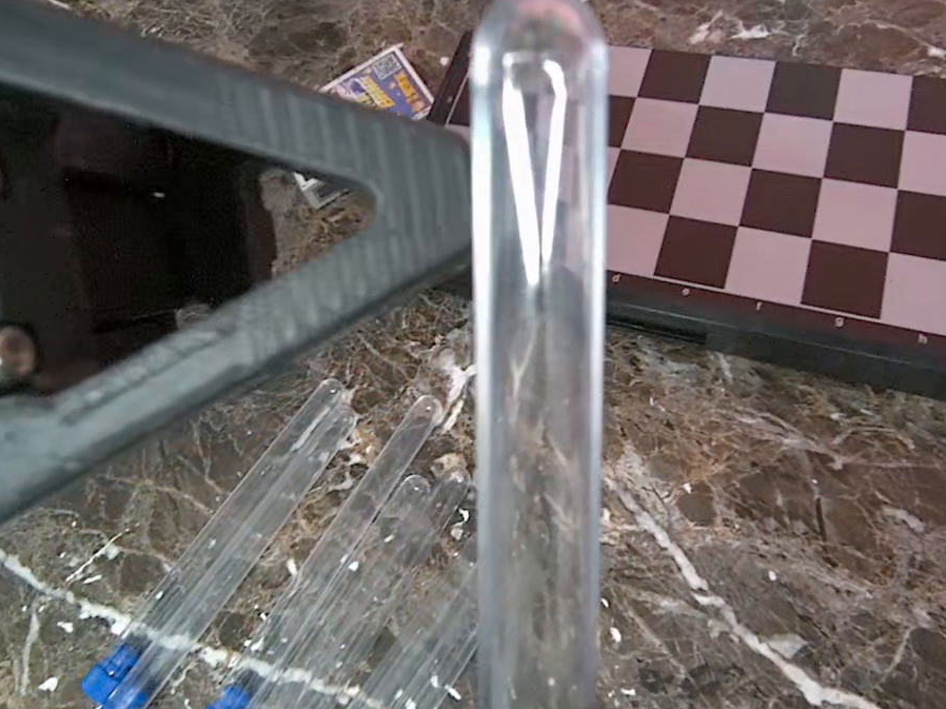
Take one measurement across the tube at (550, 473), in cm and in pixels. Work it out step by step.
Physical size ≈ 1.3 cm
Opposite edges: (477, 473), (599, 473)
Size in the image = 599 - 477 = 122 px
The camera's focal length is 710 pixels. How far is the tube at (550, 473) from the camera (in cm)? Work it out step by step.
Distance = focal length × physical size / size in the image = 710 × 1.3 / 122 = 7.6 cm
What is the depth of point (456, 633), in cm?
29.7
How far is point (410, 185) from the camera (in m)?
0.10
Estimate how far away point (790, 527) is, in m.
0.29
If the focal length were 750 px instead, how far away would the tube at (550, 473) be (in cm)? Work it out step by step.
Distance = focal length × physical size / size in the image = 750 × 1.3 / 122 = 8.0 cm
